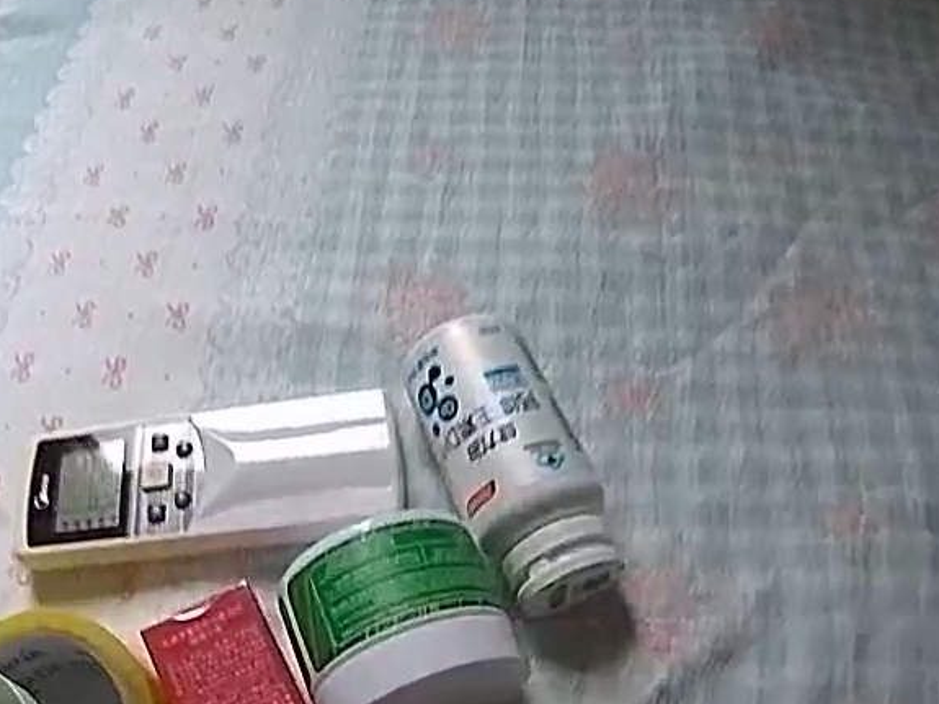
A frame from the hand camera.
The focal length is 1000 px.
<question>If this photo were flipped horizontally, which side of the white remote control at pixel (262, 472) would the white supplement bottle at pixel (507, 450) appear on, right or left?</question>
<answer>left</answer>
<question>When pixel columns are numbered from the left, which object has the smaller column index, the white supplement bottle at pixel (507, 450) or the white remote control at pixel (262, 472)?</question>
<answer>the white remote control</answer>
